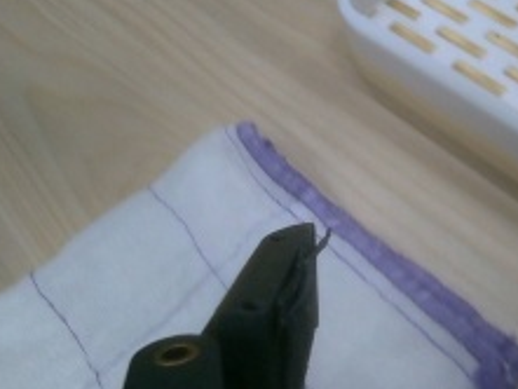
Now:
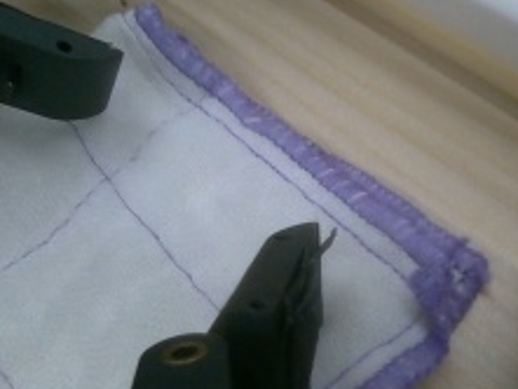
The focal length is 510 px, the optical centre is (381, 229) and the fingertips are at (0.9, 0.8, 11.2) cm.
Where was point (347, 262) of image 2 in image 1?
[418, 355]
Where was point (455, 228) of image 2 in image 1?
[504, 326]
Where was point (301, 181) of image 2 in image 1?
[377, 282]
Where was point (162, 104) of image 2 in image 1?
[258, 206]
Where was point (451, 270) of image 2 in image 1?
[503, 363]
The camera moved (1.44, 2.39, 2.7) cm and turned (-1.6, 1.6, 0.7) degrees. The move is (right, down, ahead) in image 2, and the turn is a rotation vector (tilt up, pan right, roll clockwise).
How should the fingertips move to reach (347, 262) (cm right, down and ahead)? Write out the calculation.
In image 1: (418, 355)
Lens distortion: small
Without the rotation = (418, 355) rotated by (1.6, -1.6, -0.7) degrees = (405, 339)
Parallax in y = 339 - 262 = 77 px
Pixels from centre = 339 - 229 = 110 px
Depth = (focal length * move down - pixels from centre * move ahead) / parallax = (510 * 2.39 - 110 * 2.7) / 77 = (1218.9 - 297) / 77 = 921.9 / 77 = 12.0 cm
Right of the camera = (x - centre x) * depth / focal length = (347 - 381) * 12.0 / 510 = -0.8 cm
Down from the camera = (y - centre y) * depth / focal length = (262 - 229) * 12.0 / 510 = 0.8 cm
From the fingertips = (right, down, depth) - fingertips = (-0.8, 0.8, 12.0) - (0.9, 0.8, 11.2) = (-1.7, 0.0, 0.8) cm
Would the fingertips close on that exact spot? maybe
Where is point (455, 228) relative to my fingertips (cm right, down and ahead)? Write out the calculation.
In image 1: (504, 326)
Lens distortion: small
Without the rotation = (504, 326) rotated by (1.6, -1.6, -0.7) degrees = (490, 309)
Parallax in y = 309 - 228 = 81 px
Pixels from centre = 309 - 229 = 80 px
Depth = (focal length * move down - pixels from centre * move ahead) / parallax = (510 * 2.39 - 80 * 2.7) / 81 = (1218.9 - 216) / 81 = 1002.9 / 81 = 12.4 cm
Right of the camera = (x - centre x) * depth / focal length = (455 - 381) * 12.4 / 510 = 1.8 cm
Down from the camera = (y - centre y) * depth / focal length = (228 - 229) * 12.4 / 510 = 0.0 cm
From the fingertips = (right, down, depth) - fingertips = (1.8, 0.0, 12.4) - (0.9, 0.8, 11.2) = (0.9, -0.8, 1.2) cm
Would the fingertips close on that exact spot? maybe
